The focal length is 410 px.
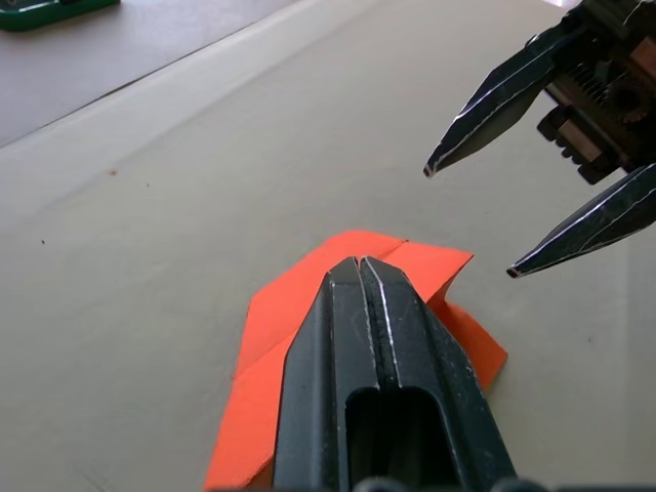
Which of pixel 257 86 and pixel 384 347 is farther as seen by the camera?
pixel 257 86

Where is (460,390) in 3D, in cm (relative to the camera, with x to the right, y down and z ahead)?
(2.0, 2.2, 6.1)

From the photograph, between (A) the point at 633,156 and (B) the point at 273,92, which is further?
(B) the point at 273,92

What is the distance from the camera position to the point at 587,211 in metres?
0.123

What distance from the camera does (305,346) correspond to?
65mm

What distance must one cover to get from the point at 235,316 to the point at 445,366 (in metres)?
0.139

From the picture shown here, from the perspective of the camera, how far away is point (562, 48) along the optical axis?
0.141 metres

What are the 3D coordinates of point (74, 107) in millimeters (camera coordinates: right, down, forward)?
(-167, -90, 262)

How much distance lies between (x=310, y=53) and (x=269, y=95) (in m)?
0.084

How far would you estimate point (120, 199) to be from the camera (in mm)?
222

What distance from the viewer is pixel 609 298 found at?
0.756 ft

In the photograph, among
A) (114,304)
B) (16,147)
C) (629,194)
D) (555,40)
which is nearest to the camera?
(629,194)

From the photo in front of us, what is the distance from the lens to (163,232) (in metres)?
0.213

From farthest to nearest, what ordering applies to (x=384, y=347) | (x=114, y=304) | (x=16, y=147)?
(x=16, y=147)
(x=114, y=304)
(x=384, y=347)

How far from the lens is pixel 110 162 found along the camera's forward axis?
238mm

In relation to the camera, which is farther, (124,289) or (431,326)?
(124,289)

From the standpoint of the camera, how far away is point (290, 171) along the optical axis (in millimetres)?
259

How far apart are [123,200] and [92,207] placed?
1.6 centimetres

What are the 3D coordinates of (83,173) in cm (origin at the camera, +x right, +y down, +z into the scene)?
(-14.0, -4.0, 22.8)

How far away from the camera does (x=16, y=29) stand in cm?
28.1

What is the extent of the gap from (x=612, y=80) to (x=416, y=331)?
135 millimetres

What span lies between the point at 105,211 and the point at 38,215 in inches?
1.21

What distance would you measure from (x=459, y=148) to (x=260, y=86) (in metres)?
0.224
